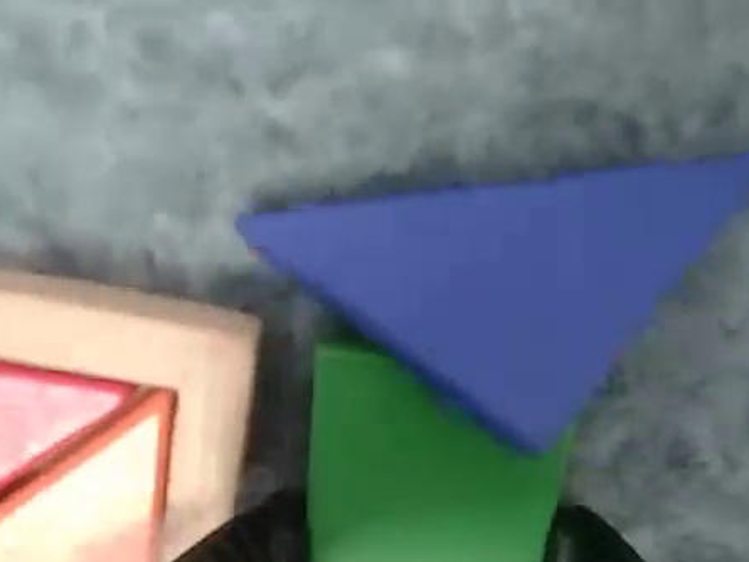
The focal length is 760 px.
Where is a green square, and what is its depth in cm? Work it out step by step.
Location: (421, 482)
Edge pixels: (310, 456), (562, 469)
Span in pixels = √((562 − 310)² + (469 − 456)²) = 252 px
True span ≈ 3.5 cm
Depth = focal length × true span / span in pixels = 760 × 3.5 / 252 = 10.6 cm
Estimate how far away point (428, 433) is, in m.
0.104
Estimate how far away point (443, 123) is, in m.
0.097
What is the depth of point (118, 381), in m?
0.106
